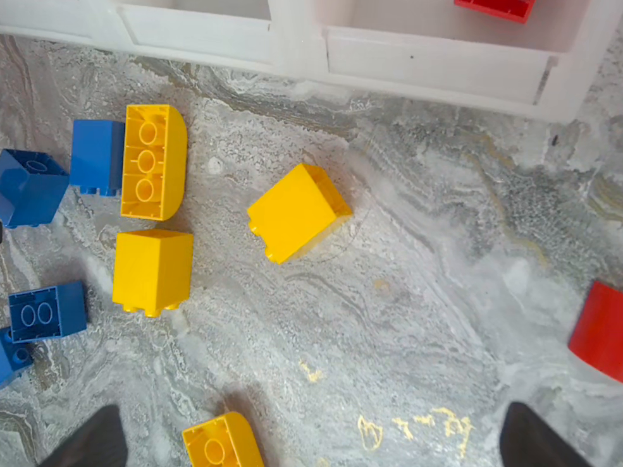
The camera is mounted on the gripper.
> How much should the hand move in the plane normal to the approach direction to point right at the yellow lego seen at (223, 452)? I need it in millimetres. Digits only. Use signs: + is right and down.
[-47, +142]
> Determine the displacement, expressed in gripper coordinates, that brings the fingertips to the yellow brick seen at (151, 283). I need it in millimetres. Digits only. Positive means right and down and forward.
[-89, +65, +131]
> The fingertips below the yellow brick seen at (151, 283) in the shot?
yes
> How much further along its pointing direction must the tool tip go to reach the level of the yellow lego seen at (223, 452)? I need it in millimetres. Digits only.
89
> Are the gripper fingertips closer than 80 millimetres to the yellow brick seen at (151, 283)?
no
